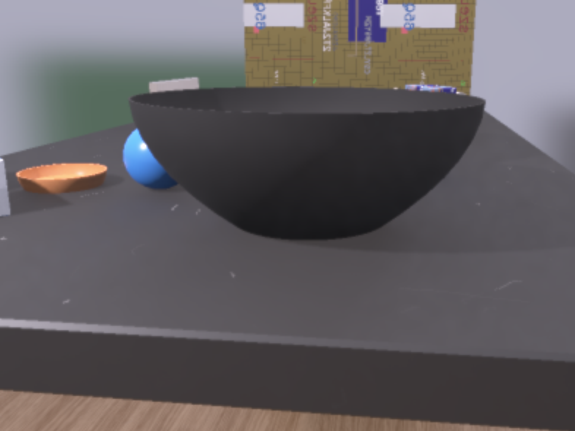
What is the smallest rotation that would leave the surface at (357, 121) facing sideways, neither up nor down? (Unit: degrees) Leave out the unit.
8

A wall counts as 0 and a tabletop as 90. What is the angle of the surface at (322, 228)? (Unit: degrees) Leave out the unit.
50

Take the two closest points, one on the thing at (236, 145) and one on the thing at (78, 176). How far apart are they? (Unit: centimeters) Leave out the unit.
8.7

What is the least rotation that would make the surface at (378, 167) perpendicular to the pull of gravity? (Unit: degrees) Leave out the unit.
61

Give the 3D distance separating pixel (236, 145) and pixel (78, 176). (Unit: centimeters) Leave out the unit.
25.3

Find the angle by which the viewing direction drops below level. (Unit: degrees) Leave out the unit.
16

